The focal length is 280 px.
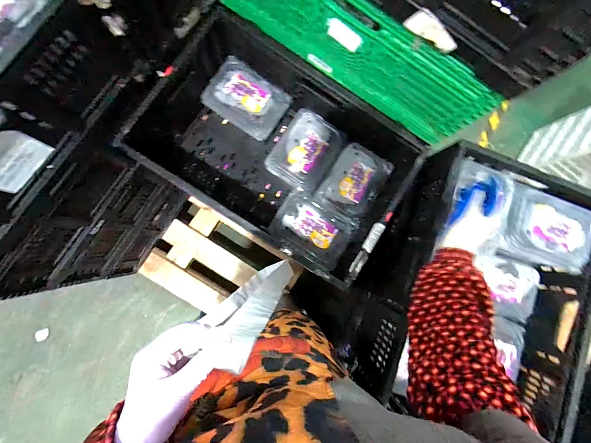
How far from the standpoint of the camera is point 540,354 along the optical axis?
67.1 cm

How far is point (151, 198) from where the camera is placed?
1.019 meters

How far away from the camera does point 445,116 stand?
566 mm

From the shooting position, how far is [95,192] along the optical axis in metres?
0.727

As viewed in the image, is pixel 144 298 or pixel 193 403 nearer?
pixel 193 403

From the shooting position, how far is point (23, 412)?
4.830 ft

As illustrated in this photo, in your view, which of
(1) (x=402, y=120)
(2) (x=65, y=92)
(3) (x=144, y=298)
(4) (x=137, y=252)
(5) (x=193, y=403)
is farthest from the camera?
(3) (x=144, y=298)

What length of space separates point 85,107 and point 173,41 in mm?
227

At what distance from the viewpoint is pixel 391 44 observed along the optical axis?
0.488m

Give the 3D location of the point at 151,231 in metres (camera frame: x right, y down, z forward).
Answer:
(-0.576, 0.040, 1.145)

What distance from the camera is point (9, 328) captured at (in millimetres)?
1347

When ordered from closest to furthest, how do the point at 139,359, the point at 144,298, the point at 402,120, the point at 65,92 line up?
the point at 139,359
the point at 65,92
the point at 402,120
the point at 144,298

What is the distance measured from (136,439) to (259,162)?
0.718m

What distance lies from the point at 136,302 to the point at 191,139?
3.150 feet

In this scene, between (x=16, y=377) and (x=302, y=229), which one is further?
(x=16, y=377)

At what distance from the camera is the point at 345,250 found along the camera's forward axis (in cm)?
77.3

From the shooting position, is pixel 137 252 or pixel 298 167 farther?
pixel 137 252

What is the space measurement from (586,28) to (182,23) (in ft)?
2.239

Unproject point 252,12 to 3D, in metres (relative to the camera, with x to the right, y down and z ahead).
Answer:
(-0.093, -0.461, 0.620)

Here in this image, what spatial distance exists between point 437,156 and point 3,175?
0.877 m

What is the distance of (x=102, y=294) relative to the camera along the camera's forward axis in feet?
4.516

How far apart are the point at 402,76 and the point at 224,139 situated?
0.546 meters

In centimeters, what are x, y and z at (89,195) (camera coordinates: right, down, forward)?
(-51.0, -6.6, 71.4)
